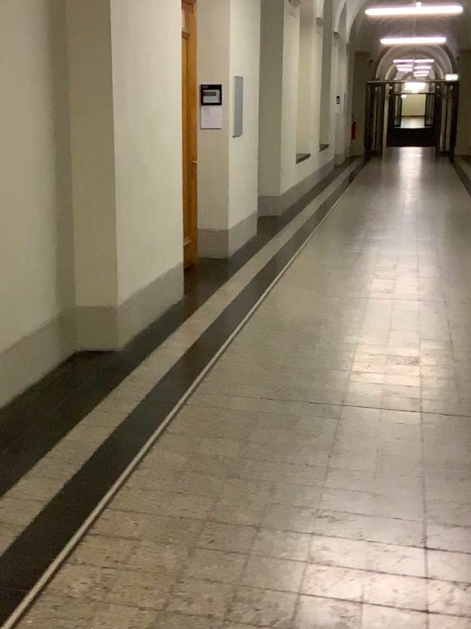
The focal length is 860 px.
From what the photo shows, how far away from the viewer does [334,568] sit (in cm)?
297

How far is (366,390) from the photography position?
4728 mm

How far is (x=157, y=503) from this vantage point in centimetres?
341

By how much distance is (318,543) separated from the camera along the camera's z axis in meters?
3.12

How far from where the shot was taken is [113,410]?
14.2 feet

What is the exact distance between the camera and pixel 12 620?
262 centimetres

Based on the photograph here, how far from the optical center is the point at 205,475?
145 inches

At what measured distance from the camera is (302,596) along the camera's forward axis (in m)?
2.80

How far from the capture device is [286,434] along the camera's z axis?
13.5ft
